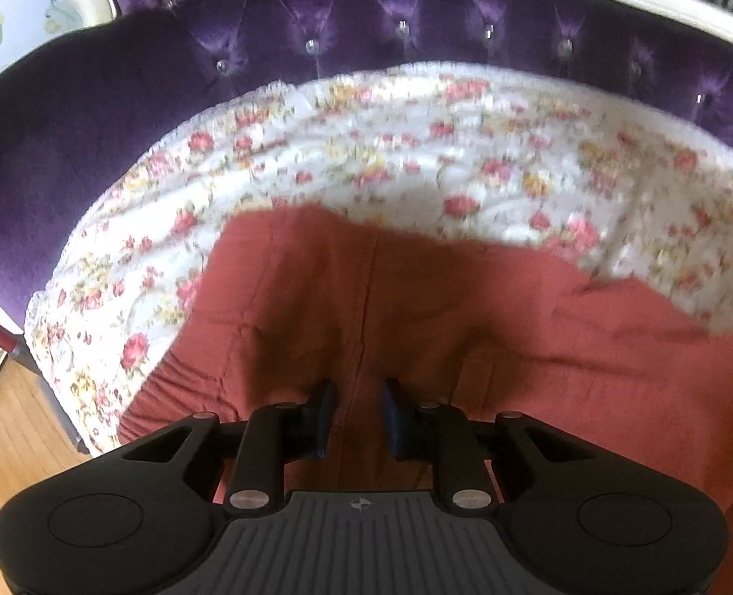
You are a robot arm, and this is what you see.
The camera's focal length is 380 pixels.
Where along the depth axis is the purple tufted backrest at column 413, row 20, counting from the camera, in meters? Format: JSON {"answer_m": 0.351}
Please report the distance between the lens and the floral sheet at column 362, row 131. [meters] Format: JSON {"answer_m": 0.302}
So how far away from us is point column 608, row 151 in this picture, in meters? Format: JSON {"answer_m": 0.270}
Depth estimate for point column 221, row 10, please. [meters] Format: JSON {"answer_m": 0.310}
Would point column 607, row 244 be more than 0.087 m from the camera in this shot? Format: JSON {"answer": true}
